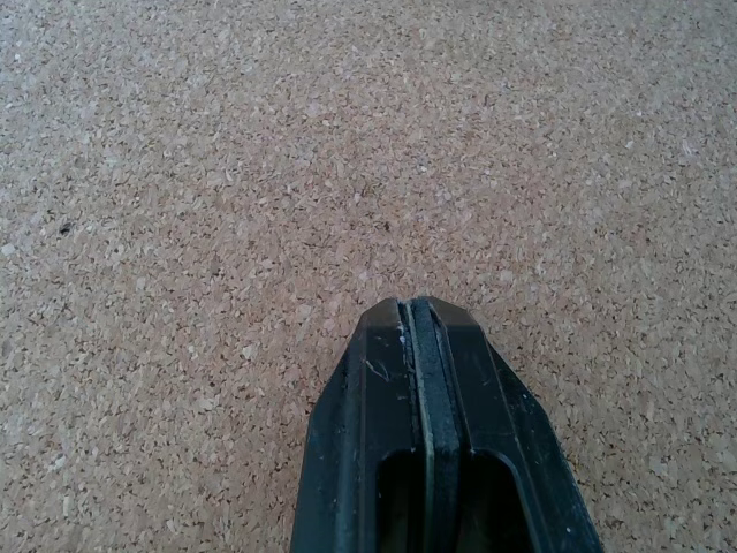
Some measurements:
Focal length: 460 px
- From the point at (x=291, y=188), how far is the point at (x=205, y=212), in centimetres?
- 2.3 cm
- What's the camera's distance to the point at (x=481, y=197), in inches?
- 4.8 in
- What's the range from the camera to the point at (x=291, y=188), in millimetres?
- 121 mm
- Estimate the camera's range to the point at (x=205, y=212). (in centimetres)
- 11.8 cm
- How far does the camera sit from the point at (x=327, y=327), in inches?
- 4.2 in
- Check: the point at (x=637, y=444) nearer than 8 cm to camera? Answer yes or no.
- No
